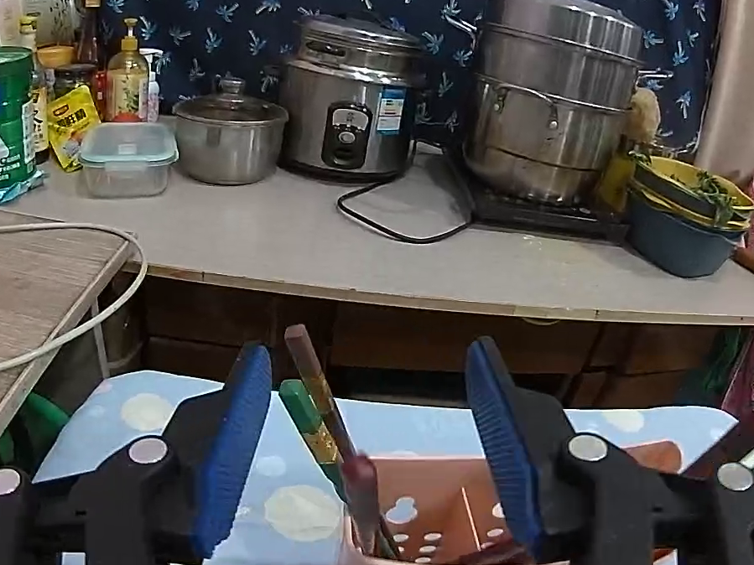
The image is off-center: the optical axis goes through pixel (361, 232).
1. Tell me the coordinates of the rice cooker in the camera's frame of reference, where the axes are x forward, y left, z up, in m.
(0.796, 0.020, 0.210)
